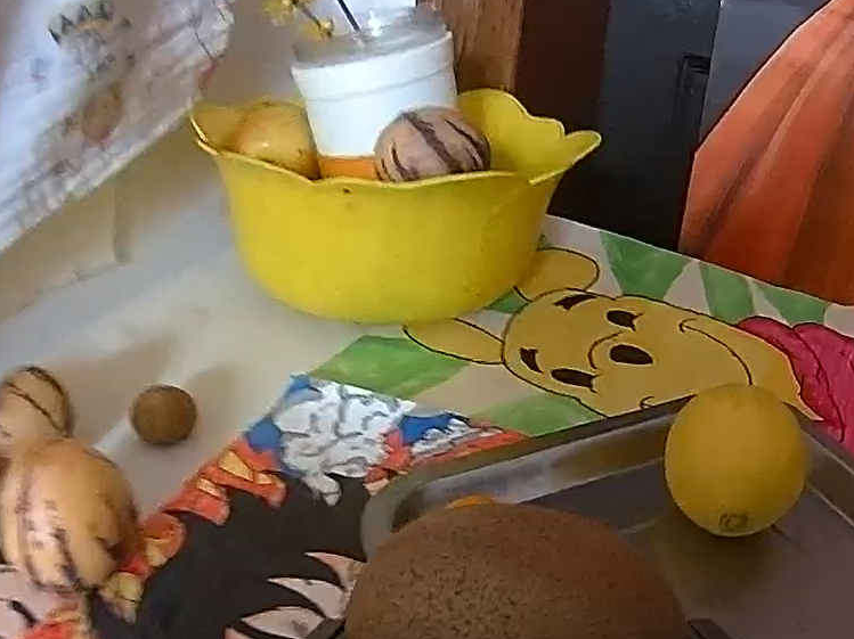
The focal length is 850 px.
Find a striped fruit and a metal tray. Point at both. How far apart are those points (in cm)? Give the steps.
Striped fruit: at (423, 142), depth ≈ 35.8 cm
Metal tray: at (853, 584), depth ≈ 30.5 cm
Difference across the image ≈ 25.4 cm
Depth difference = 35.8 − 30.5 = 5.3 cm
Distance = √(difference across the image² + depth difference²) = √(25.4² + 5.3²) = 25.9 cm
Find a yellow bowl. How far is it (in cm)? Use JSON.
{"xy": [340, 250], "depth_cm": 39.5}
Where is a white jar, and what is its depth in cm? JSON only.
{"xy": [366, 75], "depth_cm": 37.5}
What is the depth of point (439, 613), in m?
0.128
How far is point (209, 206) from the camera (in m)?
0.497
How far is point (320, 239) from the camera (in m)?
0.392
